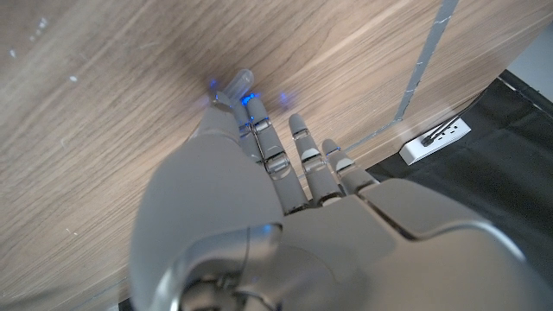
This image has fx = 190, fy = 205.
From the viewpoint of this photo, the pipette at 237,84 is 14 centimeters away.
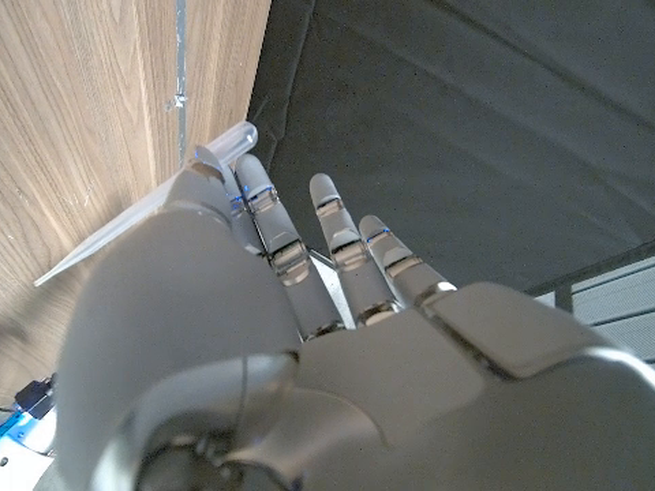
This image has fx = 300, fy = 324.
From the viewpoint of this photo, point 348,180 is 82 centimeters away.
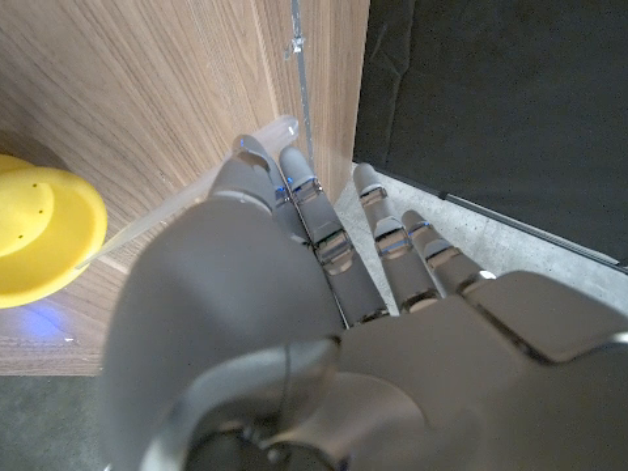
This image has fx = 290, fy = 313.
From the viewpoint of this photo, point 361,135 is 93 centimeters away.
